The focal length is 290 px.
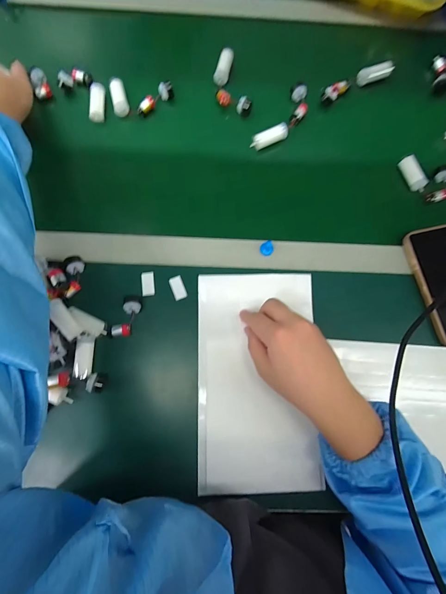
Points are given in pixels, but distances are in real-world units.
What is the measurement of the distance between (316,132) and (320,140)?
16mm

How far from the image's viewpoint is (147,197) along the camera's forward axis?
59.1 centimetres

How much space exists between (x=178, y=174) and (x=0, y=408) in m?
0.505

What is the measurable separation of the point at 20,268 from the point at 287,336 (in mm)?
259

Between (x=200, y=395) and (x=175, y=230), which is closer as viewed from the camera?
(x=200, y=395)

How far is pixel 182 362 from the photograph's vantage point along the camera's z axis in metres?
0.372

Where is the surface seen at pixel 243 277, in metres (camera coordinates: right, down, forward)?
(0.027, -0.026, 0.386)

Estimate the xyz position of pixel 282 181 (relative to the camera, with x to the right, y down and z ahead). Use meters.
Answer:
(0.111, -0.213, 0.537)

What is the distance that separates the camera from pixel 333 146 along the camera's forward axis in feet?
1.577

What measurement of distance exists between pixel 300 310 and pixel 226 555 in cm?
26.4

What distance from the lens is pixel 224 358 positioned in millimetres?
368

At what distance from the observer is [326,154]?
1.604 feet

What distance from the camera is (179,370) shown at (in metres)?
0.370

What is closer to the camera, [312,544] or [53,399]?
[312,544]

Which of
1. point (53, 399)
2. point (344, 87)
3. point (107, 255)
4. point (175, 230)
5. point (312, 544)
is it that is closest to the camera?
point (312, 544)

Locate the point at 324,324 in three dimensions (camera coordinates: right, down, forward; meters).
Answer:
(0.141, 0.038, 0.407)

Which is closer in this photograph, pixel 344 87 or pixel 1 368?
pixel 1 368

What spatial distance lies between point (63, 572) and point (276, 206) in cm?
54.3

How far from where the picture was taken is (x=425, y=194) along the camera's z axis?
43.2cm

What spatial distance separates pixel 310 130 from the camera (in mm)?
497

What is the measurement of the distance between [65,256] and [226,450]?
0.320 m

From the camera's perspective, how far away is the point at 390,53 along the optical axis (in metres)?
0.577

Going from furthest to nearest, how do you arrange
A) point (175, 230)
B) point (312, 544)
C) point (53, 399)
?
point (175, 230) > point (53, 399) > point (312, 544)
